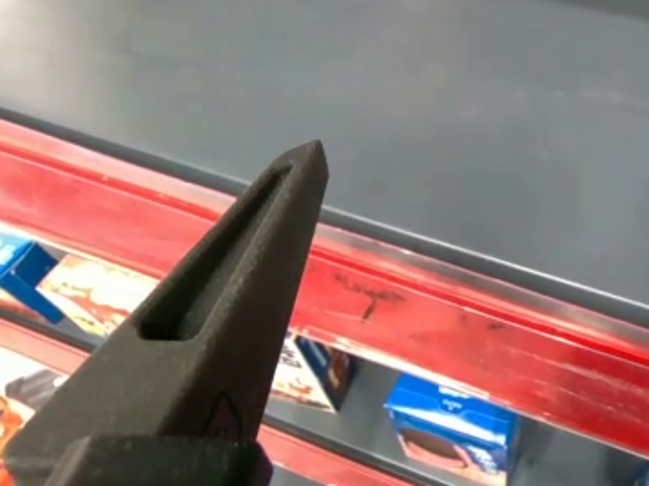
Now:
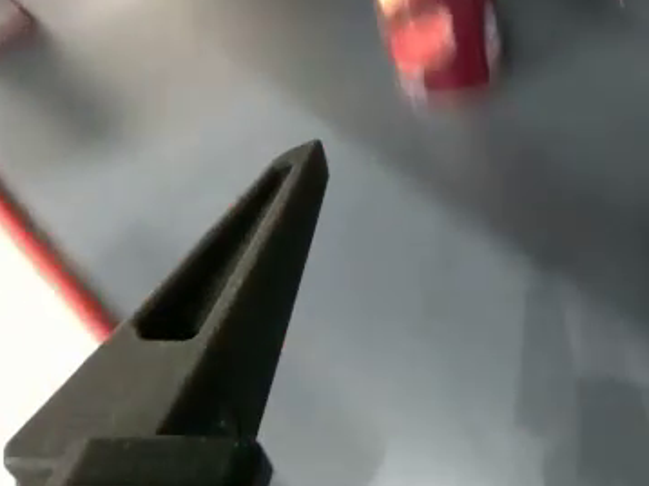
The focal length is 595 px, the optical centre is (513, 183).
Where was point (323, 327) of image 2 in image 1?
[348, 91]
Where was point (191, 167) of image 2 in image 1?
[103, 3]
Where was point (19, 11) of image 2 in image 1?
out of view
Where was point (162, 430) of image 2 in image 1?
on the gripper
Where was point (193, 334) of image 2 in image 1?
on the gripper
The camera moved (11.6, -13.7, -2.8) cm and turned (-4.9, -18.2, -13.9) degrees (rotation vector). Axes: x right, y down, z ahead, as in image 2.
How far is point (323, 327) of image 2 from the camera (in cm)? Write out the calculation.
Same point in image 1: (348, 91)
Lens distortion: small
Without the rotation = (348, 91) rotated by (4.9, 18.2, 13.9) degrees = (571, 28)
Parallax in y = 28 − 327 = -299 px
Pixels from centre = 28 − 183 = -155 px
Depth = (focal length × move down − pixels from centre × move ahead) ÷ parallax = (595 × (-13.7) − (-155) × (-2.8)) ÷ (-299) = (-8151.5 − 434) ÷ (-299) = -8585.5 ÷ (-299) = 28.7 cm
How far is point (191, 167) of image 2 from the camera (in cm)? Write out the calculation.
Same point in image 1: (103, 3)
Lens distortion: small
Without the rotation = (103, 3) rotated by (4.9, 18.2, 13.9) degrees = (381, -89)
Parallax in y = -89 − 167 = -256 px
Pixels from centre = -89 − 183 = -272 px
Depth = (focal length × move down − pixels from centre × move ahead) ÷ parallax = (595 × (-13.7) − (-272) × (-2.8)) ÷ (-256) = (-8151.5 − 761.6) ÷ (-256) = -8913.1 ÷ (-256) = 34.8 cm
